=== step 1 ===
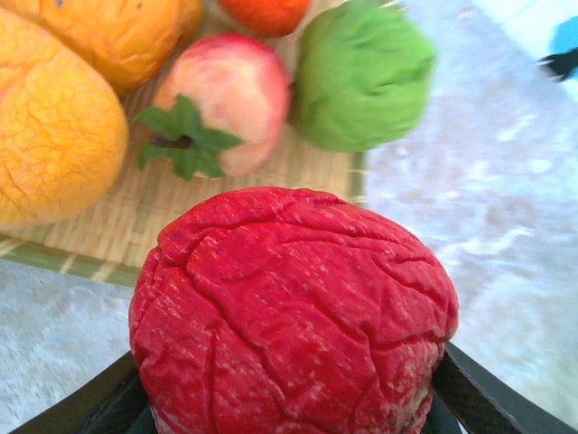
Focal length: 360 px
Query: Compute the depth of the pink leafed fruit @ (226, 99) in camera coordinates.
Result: 124 mm from the camera.
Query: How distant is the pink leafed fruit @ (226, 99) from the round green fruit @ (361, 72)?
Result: Around 62 mm, point to point.
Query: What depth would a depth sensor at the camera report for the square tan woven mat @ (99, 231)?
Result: About 148 mm from the camera.
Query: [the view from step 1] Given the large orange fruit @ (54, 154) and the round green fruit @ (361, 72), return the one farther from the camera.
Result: I think the round green fruit.
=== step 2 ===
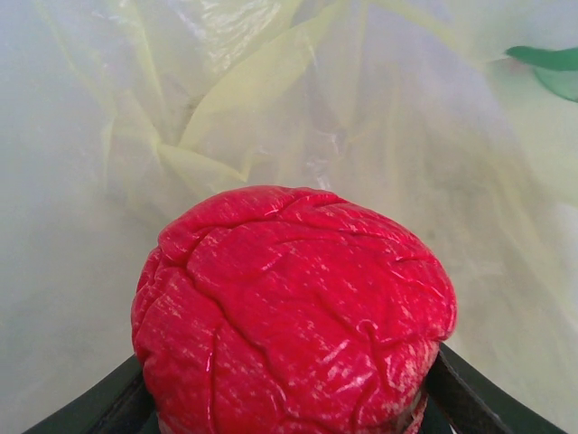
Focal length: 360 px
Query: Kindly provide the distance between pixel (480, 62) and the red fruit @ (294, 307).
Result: I get 311 mm.
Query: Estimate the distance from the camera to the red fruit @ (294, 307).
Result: It's about 65 mm away.
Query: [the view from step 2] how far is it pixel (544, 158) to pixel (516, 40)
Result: roughly 129 mm
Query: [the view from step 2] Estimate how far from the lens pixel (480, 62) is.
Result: The depth is 290 mm.
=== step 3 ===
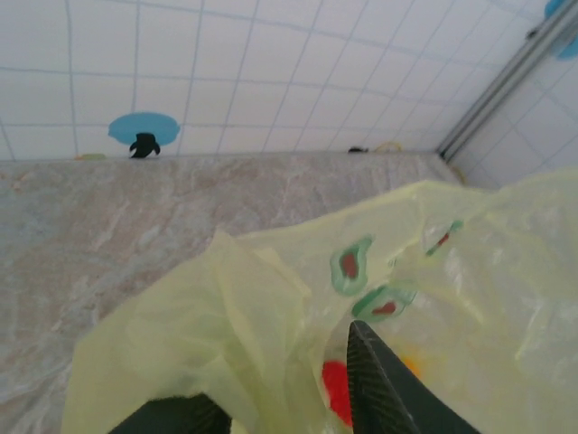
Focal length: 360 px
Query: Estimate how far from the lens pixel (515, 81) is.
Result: Maybe 649 mm.
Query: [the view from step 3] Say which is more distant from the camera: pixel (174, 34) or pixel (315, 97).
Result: Pixel (315, 97) sits farther back.
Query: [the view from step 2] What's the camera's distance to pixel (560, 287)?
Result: Roughly 219 mm.
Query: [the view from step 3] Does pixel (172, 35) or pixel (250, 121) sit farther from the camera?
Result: It would be pixel (250, 121).
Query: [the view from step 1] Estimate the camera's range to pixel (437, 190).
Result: Depth: 256 mm.
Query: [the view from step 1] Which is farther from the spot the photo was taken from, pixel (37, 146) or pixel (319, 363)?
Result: The more distant is pixel (37, 146).
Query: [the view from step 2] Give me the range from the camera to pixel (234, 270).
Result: It's roughly 70 mm from the lens.
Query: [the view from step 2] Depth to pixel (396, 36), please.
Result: Pixel (396, 36) sits about 279 mm away.
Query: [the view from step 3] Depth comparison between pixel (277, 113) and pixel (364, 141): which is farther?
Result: Pixel (364, 141) is the more distant one.
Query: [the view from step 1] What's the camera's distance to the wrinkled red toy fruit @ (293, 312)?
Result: I'd say 64 mm.
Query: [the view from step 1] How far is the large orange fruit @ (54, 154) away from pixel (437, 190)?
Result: roughly 236 mm
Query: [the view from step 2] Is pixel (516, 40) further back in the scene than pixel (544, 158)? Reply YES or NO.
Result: YES
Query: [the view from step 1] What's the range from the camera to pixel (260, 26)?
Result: Maybe 181 mm.
